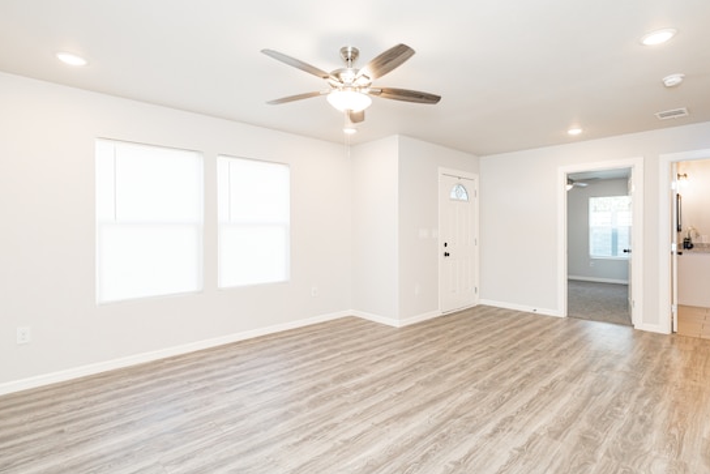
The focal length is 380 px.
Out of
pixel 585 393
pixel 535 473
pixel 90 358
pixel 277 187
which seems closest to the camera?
pixel 535 473

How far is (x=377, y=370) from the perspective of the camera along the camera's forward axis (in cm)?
349

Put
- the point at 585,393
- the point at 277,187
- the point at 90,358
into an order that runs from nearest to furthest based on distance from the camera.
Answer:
the point at 585,393 → the point at 90,358 → the point at 277,187

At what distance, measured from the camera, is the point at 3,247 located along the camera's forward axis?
316 centimetres

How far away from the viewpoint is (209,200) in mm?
4278

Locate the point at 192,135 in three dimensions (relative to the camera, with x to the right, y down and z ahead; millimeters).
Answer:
(-1750, -1105, 4137)

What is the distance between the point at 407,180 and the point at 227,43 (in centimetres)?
299

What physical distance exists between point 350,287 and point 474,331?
1.88 m

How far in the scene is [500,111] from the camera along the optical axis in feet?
12.8

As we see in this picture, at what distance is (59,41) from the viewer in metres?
2.59

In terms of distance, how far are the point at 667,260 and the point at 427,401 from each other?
378cm

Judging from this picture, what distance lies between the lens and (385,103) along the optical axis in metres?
3.72

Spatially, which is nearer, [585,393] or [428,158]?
[585,393]

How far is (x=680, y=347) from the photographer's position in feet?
12.9

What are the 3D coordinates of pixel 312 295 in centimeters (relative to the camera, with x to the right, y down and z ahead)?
(-57, 80, 521)

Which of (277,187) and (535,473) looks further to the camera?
(277,187)

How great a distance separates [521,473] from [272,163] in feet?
13.4

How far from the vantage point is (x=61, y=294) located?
341 cm

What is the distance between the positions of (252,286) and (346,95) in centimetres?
289

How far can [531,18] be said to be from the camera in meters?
2.18

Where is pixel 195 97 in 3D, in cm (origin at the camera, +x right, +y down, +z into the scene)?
(-152, -133, 364)

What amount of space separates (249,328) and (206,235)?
1227 mm

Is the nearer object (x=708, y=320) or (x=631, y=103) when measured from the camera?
(x=631, y=103)
